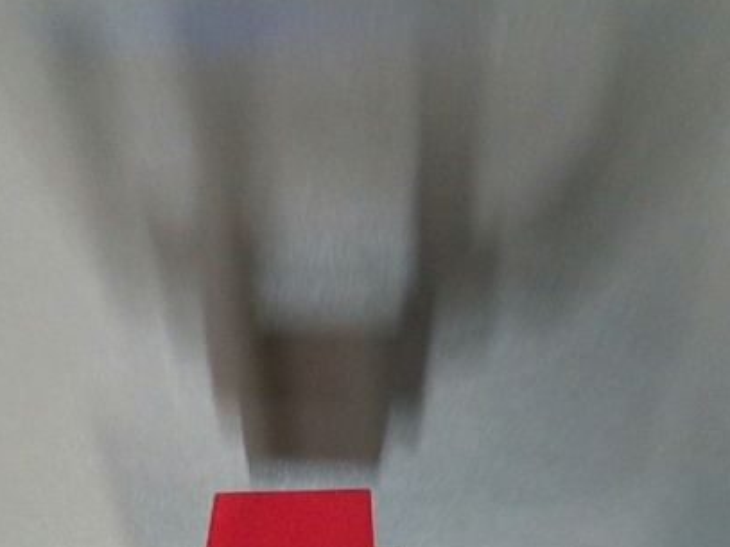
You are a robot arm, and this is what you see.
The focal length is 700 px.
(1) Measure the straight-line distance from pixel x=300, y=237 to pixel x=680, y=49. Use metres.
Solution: around 0.08 m
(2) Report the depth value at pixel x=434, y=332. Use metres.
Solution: around 0.16 m
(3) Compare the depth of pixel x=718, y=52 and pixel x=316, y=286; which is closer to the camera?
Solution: pixel x=718, y=52
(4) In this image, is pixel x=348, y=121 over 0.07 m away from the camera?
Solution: yep
